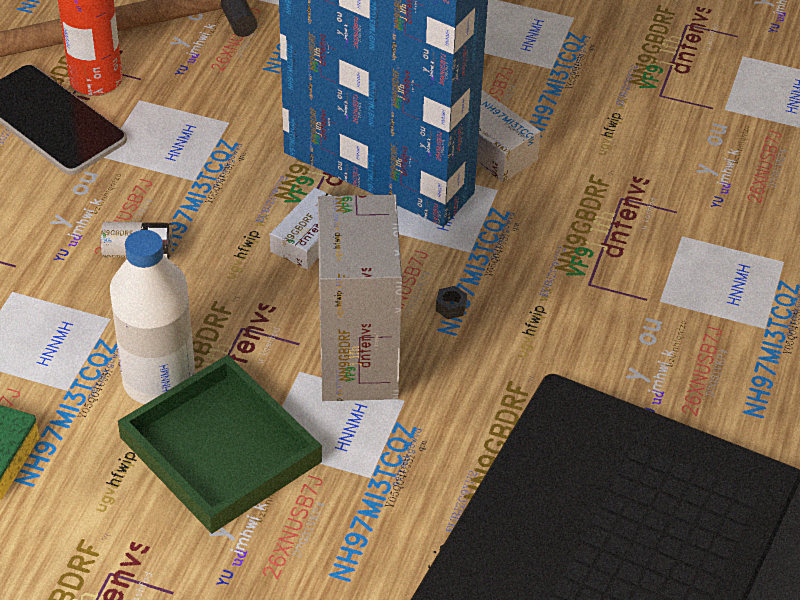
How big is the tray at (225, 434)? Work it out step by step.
Actual span ~ 11.8 cm
Edge pixels: (169, 489), (268, 394)
Span in the image = sqrt((268 - 169)**2 + (489 - 394)**2) = 137 px
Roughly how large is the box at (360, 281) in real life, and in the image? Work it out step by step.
Actual span ~ 17.8 cm
Edge pixels: (359, 195), (362, 399)
Span in the image = sqrt((362 - 359)**2 + (399 - 195)**2) = 204 px
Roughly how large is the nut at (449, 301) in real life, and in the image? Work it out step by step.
Actual span ~ 2.7 cm
Edge pixels: (436, 301), (466, 303)
Span in the image = sqrt((466 - 436)**2 + (303 - 301)**2) = 30 px
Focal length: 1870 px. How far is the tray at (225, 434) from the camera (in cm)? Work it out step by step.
Depth = focal length * actual span / span in the image = 1870 * 11.8 / 137 = 161.1 cm
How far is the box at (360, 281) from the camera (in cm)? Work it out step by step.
Depth = focal length * actual span / span in the image = 1870 * 17.8 / 204 = 163.2 cm
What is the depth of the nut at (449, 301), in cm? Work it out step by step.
Depth = focal length * actual span / span in the image = 1870 * 2.7 / 30 = 168.3 cm
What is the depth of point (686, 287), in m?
1.71
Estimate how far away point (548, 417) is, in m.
1.59
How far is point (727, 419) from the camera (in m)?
1.60
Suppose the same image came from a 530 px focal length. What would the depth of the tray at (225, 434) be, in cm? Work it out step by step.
Depth = focal length * actual span / span in the image = 530 * 11.8 / 137 = 45.6 cm
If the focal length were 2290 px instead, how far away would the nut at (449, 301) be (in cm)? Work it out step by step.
Depth = focal length * actual span / span in the image = 2290 * 2.7 / 30 = 206.1 cm
